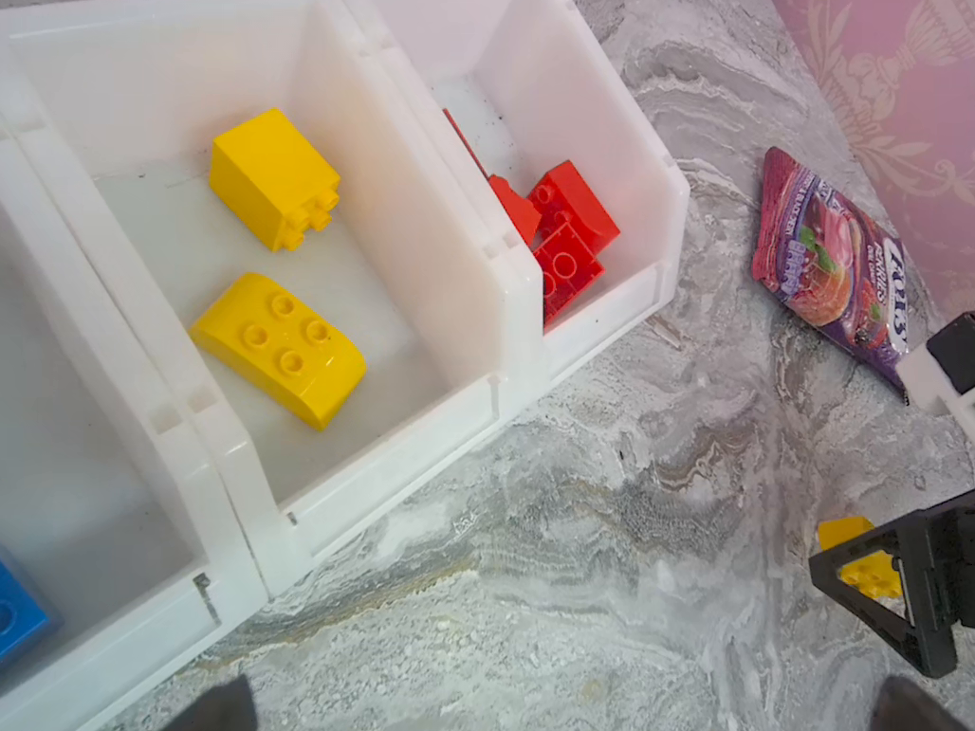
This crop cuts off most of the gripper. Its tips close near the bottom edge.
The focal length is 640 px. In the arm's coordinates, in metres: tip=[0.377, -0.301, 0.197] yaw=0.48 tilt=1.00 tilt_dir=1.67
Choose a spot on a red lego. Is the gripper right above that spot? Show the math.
Red lego: at (565, 199)
Spot straight below the gripper: (311, 688)
Offset right in the image ≈ 0.090 m
Offset up in the image ≈ 0.216 m
Image right, in the arm's axes = (cos(yaw), sin(yaw)) = (cos(0.48), sin(0.48)) = (0.887, 0.462)
Image up, in the arm's axes = (-sin(yaw), cos(yaw)) = (-0.462, 0.887)
Move = offset right * image right + offset up * image up = 0.090 * (0.887, 0.462) + 0.216 * (-0.462, 0.887) = (-0.020, 0.233) m
Target = tip + move = (0.377, -0.301) + (-0.020, 0.233) = (0.357, -0.068) m
Distance to move = sqrt((-0.020)^2 + 0.233^2) = 0.234 m
Lined up (within 0.02 m)? 0.234 >= 0.02, so no
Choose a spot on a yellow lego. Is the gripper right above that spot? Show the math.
Yellow lego: at (262, 329)
Spot straight below the gripper: (311, 688)
Offset right in the image ≈ -0.040 m
Offset up in the image ≈ 0.118 m
Image right, in the arm's axes = (cos(yaw), sin(yaw)) = (cos(0.48), sin(0.48)) = (0.887, 0.462)
Image up, in the arm's axes = (-sin(yaw), cos(yaw)) = (-0.462, 0.887)
Move = offset right * image right + offset up * image up = -0.040 * (0.887, 0.462) + 0.118 * (-0.462, 0.887) = (-0.090, 0.086) m
Target = tip + move = (0.377, -0.301) + (-0.090, 0.086) = (0.287, -0.215) m
Distance to move = sqrt((-0.090)^2 + 0.086^2) = 0.124 m
Lined up (within 0.02 m)? 0.124 >= 0.02, so no
